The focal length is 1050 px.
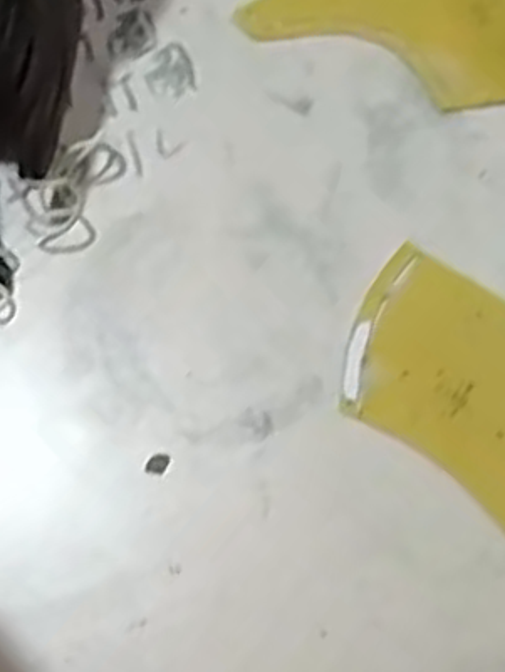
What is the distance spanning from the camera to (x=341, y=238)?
0.415 m

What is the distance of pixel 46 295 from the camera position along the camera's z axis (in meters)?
0.406

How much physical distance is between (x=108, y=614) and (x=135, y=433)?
0.220 feet

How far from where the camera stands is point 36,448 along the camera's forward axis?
0.385 m

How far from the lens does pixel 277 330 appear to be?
400 millimetres

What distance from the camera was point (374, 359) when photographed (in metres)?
0.395

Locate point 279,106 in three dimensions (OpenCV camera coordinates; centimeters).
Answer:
(1.1, -9.2, 43.8)

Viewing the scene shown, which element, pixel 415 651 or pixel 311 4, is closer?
pixel 415 651

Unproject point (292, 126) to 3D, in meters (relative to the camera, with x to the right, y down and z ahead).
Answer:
(0.016, -0.084, 0.436)

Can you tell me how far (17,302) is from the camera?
0.405 metres

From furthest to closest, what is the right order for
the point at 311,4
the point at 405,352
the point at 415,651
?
the point at 311,4 > the point at 405,352 > the point at 415,651

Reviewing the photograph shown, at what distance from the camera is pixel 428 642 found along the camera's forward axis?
14.11 inches

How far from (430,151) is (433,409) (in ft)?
0.358

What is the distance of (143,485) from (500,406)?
0.136 m

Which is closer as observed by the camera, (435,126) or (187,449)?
(187,449)

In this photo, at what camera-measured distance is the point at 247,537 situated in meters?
0.371

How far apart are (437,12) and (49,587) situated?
0.284 metres

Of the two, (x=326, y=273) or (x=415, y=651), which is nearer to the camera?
(x=415, y=651)

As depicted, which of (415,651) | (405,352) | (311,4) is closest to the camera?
(415,651)

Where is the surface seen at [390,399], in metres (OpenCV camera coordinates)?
(0.051, 0.024, 0.389)

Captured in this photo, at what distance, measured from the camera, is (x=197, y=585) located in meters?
0.365

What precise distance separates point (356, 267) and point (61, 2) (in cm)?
14.8
